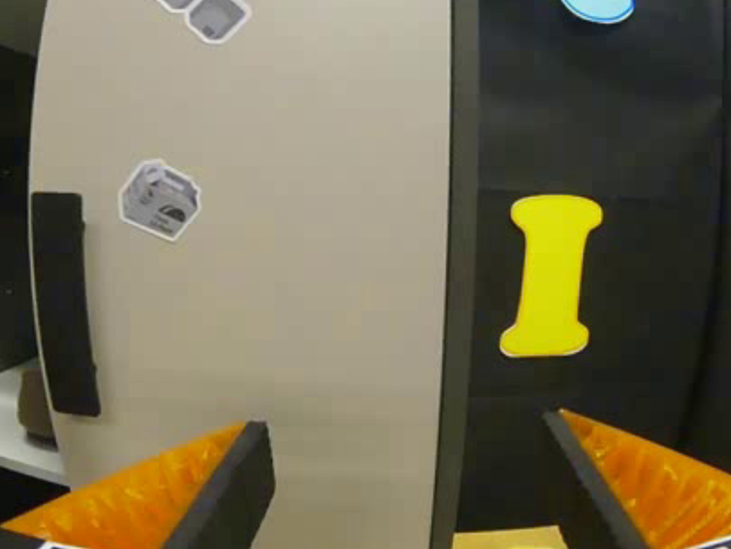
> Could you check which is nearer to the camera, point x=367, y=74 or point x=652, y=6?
Point x=367, y=74.
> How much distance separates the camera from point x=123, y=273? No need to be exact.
33 centimeters.
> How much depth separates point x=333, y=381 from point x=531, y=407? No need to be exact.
65 centimeters.
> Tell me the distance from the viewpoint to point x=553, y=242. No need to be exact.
95 centimeters.
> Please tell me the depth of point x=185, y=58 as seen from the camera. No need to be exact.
31 centimeters.
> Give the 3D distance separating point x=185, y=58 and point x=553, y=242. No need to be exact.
78 centimeters.
